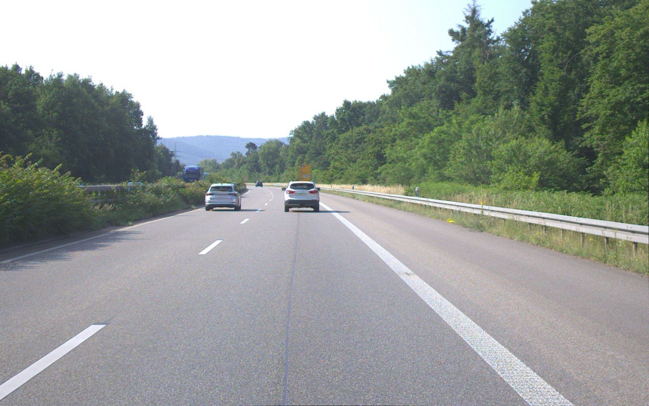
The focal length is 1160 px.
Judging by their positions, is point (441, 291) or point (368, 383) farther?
point (441, 291)

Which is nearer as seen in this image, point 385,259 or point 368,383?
point 368,383

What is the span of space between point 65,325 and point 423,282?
677cm

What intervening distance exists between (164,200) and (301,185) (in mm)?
8826

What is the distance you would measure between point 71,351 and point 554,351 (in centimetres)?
439

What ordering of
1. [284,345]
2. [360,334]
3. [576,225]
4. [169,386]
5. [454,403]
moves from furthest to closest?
[576,225] → [360,334] → [284,345] → [169,386] → [454,403]

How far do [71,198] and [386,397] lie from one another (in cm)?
2362

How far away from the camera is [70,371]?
937 cm

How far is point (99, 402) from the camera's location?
26.1ft

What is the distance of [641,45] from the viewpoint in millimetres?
68052

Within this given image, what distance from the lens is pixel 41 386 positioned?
28.1 feet

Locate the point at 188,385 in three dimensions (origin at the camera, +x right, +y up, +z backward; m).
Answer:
(-0.99, -1.38, -8.62)

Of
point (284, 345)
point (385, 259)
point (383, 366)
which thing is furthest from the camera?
point (385, 259)

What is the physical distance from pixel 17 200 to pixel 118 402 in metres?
18.7

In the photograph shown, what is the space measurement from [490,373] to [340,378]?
1256mm

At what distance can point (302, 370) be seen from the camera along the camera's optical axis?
369 inches

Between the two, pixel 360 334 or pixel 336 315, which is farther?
pixel 336 315

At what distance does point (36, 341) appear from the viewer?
1107 centimetres

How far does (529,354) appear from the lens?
10.3 meters

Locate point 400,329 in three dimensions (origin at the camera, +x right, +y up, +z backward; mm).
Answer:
(818, -1352, -12132)

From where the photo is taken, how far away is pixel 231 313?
13.4 m

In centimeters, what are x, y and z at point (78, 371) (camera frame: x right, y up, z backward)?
(-196, -138, -934)

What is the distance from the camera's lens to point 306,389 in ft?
28.0
